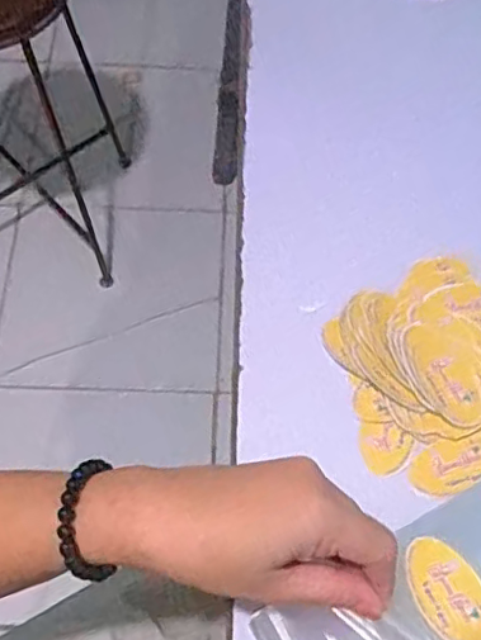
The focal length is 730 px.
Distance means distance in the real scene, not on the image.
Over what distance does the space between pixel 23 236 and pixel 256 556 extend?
1268mm

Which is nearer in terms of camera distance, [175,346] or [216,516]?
[216,516]

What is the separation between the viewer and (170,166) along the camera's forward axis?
60.79 inches

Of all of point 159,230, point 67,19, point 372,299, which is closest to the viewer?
point 372,299

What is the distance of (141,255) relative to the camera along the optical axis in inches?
57.59

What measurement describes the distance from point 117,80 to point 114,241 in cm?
42.7

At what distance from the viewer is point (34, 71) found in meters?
1.690

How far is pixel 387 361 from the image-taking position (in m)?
0.474

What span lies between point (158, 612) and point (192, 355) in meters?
0.779

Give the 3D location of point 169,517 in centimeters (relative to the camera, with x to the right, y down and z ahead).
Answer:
(-3.1, 8.8, 32.0)

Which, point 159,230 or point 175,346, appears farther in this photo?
point 159,230

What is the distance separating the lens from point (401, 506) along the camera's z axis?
444 mm

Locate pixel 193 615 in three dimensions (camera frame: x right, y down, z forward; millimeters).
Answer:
(-37, 238, 571)

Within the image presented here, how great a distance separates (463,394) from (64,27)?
1504 mm

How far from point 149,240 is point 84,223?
0.133 metres

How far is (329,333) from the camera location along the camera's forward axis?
0.499 meters

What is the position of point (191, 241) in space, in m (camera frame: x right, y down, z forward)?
(-0.096, -0.153, 1.470)

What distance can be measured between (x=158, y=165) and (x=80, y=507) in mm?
1285

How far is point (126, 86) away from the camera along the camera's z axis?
1.668 m

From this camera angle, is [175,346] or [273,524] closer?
[273,524]

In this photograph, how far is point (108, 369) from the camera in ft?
4.361

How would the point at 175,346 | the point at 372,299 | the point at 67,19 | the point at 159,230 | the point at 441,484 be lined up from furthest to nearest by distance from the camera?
the point at 67,19, the point at 159,230, the point at 175,346, the point at 372,299, the point at 441,484

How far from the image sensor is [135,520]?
32.1 centimetres
